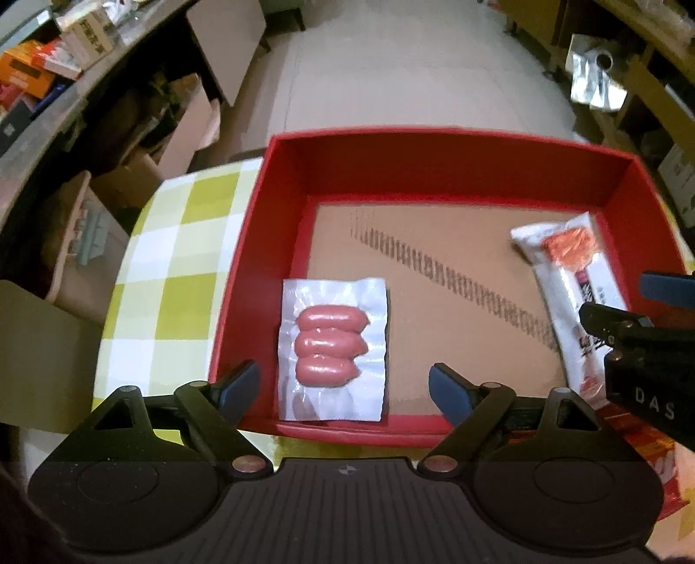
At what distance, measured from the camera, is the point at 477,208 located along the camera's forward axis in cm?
23.4

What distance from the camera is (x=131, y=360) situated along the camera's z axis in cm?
22.8

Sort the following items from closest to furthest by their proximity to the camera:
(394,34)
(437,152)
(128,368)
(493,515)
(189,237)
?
1. (493,515)
2. (437,152)
3. (128,368)
4. (189,237)
5. (394,34)

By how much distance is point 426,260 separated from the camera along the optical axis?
0.731ft

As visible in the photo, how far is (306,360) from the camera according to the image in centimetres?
19.2

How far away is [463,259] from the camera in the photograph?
0.718 feet

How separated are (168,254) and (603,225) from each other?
1.280 feet

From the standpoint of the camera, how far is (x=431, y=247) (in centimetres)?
22.7

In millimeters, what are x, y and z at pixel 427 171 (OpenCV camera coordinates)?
(58, -89, 219)

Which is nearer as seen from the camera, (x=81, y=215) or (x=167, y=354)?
(x=167, y=354)

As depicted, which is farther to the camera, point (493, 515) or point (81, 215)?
point (81, 215)

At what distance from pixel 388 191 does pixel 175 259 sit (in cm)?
19.3

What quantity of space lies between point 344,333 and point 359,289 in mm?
32

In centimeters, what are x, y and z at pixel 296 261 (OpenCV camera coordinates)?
(-3.7, -2.3, 23.3)

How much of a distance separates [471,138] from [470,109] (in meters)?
0.64

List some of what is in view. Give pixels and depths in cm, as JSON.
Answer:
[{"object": "red box", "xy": [435, 161], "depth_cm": 21.0}, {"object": "sausage pack", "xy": [332, 347], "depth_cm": 19.1}, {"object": "yellow-checked bench", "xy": [174, 269], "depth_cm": 25.6}]

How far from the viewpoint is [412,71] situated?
76.0 cm

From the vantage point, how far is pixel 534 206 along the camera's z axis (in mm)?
228
